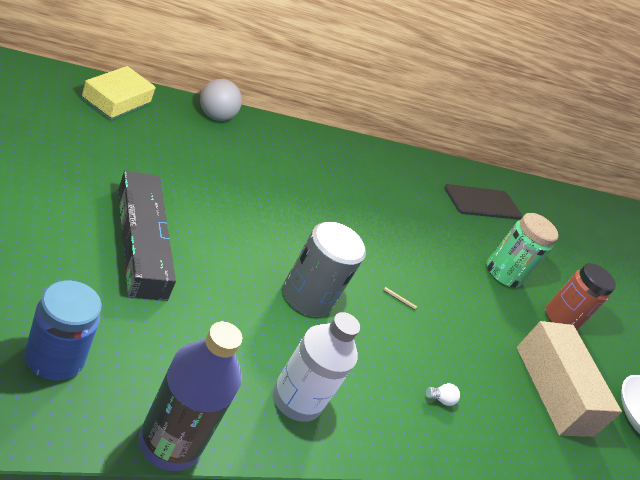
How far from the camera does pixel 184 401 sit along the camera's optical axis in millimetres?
683

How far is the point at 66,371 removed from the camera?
761mm

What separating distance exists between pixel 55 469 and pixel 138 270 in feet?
0.819

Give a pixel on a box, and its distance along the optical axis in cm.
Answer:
[568,380], 102.0 cm

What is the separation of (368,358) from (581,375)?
0.984 ft

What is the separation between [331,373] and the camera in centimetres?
80.5

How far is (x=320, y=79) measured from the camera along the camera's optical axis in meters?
1.301

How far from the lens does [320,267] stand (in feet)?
3.066

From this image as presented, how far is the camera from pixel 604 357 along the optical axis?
1.196 meters

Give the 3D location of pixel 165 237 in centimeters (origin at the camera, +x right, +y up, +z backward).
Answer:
(-19.1, 0.3, -93.3)

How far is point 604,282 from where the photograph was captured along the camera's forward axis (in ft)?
3.766

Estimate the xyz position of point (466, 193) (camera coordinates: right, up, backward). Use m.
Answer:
(0.267, 0.085, -1.374)

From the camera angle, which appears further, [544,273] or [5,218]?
[544,273]

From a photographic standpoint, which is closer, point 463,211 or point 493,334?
point 493,334

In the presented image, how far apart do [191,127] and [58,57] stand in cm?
23.2

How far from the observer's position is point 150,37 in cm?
118.4

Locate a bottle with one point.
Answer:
[192, 399]

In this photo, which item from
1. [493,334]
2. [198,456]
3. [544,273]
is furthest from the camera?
[544,273]

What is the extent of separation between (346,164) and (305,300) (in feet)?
1.282
